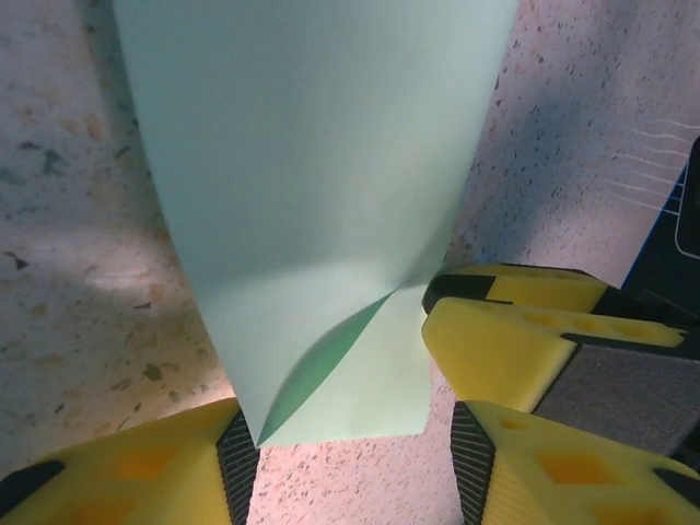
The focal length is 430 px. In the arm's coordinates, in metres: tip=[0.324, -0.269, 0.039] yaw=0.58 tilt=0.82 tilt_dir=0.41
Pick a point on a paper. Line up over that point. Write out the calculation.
Paper: pixel (310, 126)
Spot straight below the gripper: (279, 354)
Offset right in the picture: about 0.015 m
Offset up in the picture: about 0.055 m
Picture right, in the arm's axes = (cos(yaw), sin(yaw)) = (cos(0.58), sin(0.58)) = (0.836, 0.548)
Picture up, in the arm's axes = (-sin(yaw), cos(yaw)) = (-0.548, 0.836)
Move = offset right * picture right + offset up * picture up = 0.015 * (0.836, 0.548) + 0.055 * (-0.548, 0.836) = (-0.018, 0.054) m
New position = tip + move = (0.324, -0.269) + (-0.018, 0.054) = (0.306, -0.215) m
Length of the move = sqrt((-0.018)^2 + 0.054^2) = 0.057 m
Already lined up (within 0.02 m)? 0.057 >= 0.02, so no
